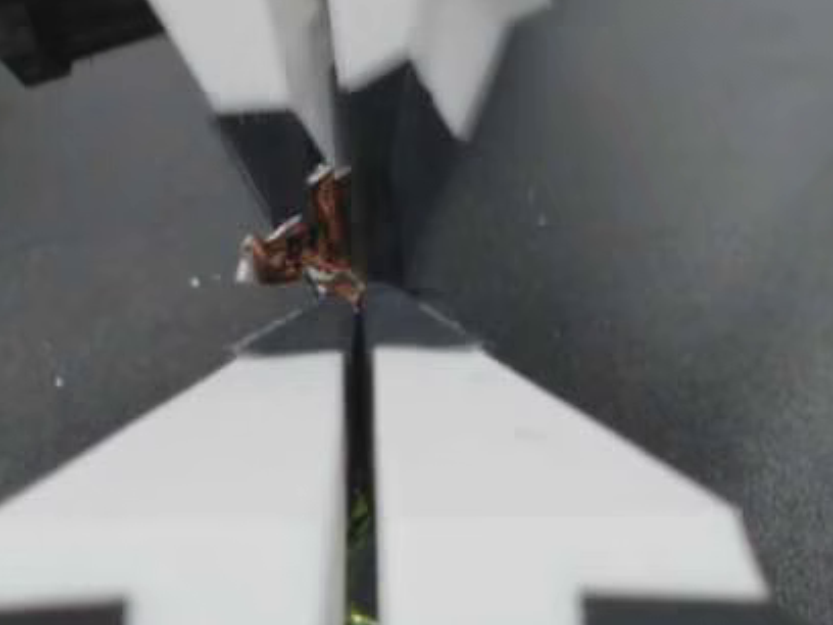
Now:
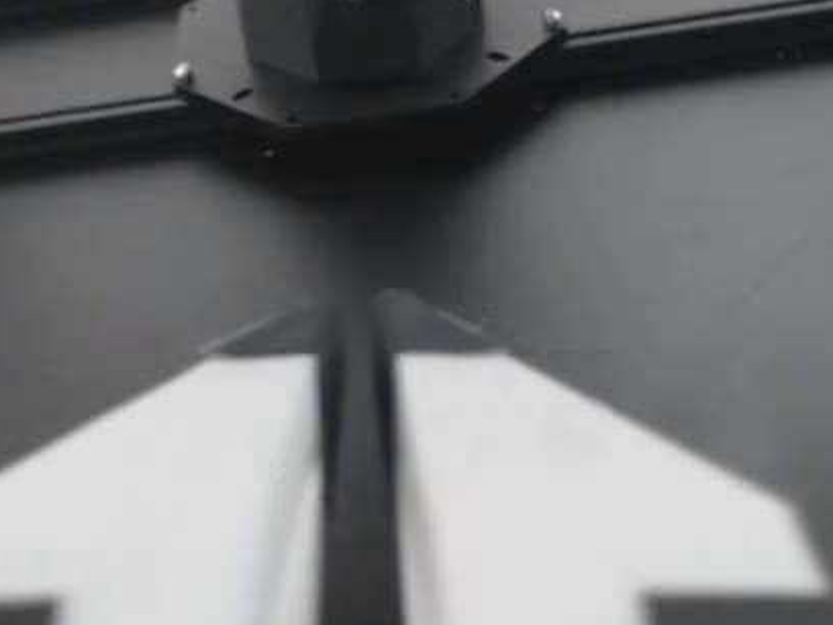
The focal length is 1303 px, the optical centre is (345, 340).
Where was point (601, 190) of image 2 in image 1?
[662, 19]
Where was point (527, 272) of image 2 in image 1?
[577, 127]
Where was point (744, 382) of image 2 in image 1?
[832, 272]
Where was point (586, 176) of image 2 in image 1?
[645, 0]
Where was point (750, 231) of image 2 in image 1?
out of view
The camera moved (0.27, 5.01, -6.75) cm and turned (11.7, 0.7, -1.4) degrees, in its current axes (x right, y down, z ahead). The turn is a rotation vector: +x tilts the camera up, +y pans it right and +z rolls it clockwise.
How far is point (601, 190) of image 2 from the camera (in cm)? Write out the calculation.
Match in image 1: (662, 19)
Lens distortion: small
With the camera's turn undone = (662, 19) rotated by (-11.7, -0.7, 1.4) degrees = (641, 299)
Disparity in y = 299 - 190 = 109 px
Pixels from centre = 299 - 340 = -41 px
Depth = (focal length * move down - pixels from centre * move ahead) / disparity = (1303 * 5.01 - (-41) * (-6.75)) / 109 = (6528.03 - 276.75) / 109 = 6251.28 / 109 = 57.4 cm
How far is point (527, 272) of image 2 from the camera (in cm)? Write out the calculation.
Match in image 1: (577, 127)
Lens distortion: small
With the camera's turn undone = (577, 127) rotated by (-11.7, -0.7, 1.4) degrees = (560, 401)
Disparity in y = 401 - 272 = 129 px
Pixels from centre = 401 - 340 = 61 px
Depth = (focal length * move down - pixels from centre * move ahead) / disparity = (1303 * 5.01 - 61 * (-6.75)) / 129 = (6528.03 - (-411.75)) / 129 = 6939.78 / 129 = 53.8 cm
